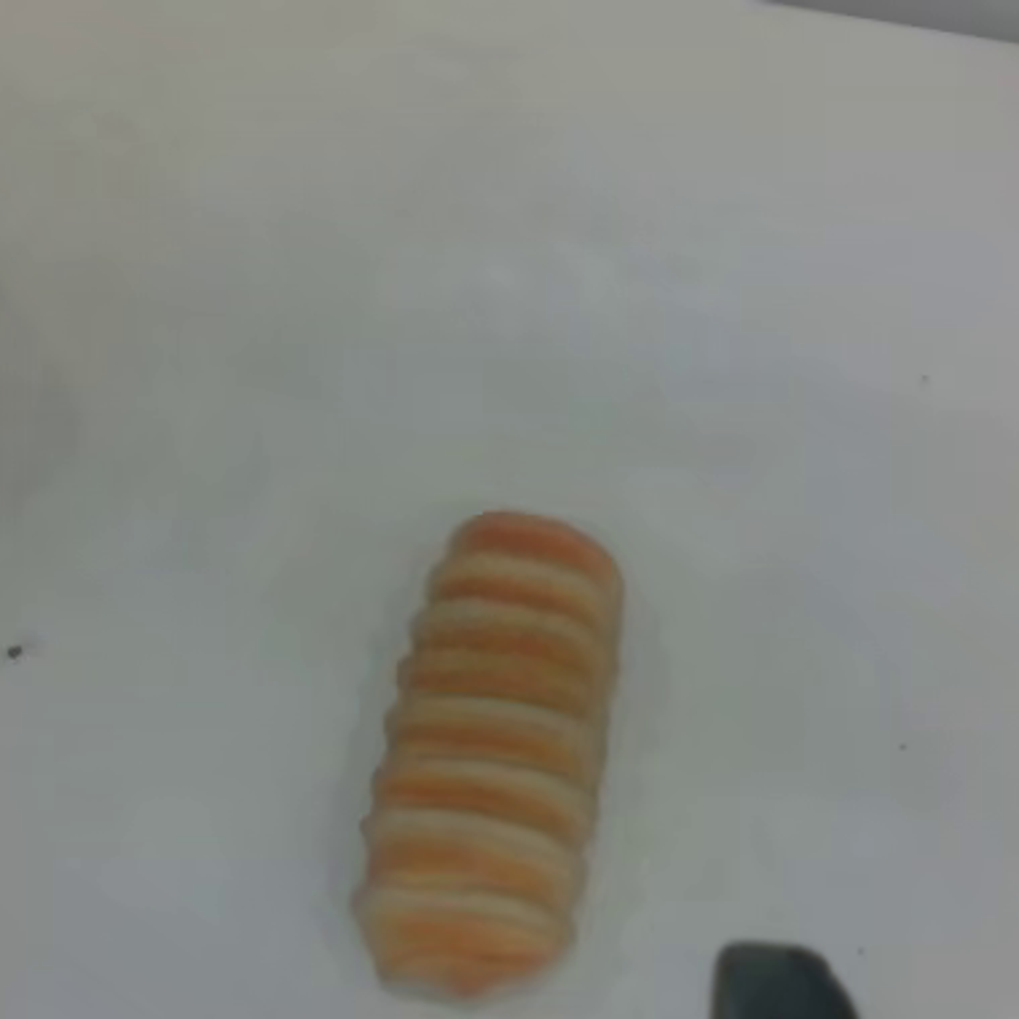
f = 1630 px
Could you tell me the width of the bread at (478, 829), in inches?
Best guess: 2.4 inches.
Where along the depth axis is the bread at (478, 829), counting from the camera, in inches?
Depth: 17.2 inches.
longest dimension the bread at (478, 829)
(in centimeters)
I'd say 14.2 centimeters.
